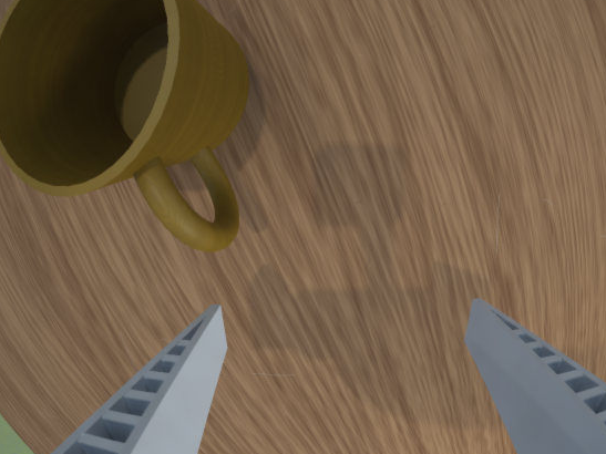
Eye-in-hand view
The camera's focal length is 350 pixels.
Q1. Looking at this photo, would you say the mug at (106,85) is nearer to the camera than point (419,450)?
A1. Yes.

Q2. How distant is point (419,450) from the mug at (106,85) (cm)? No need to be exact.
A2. ~31 cm.

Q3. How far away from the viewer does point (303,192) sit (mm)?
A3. ~167 mm.

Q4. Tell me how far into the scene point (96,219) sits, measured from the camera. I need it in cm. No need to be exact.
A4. ~18 cm.

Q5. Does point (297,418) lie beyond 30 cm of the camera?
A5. No.

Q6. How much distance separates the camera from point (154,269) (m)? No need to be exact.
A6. ~0.18 m.

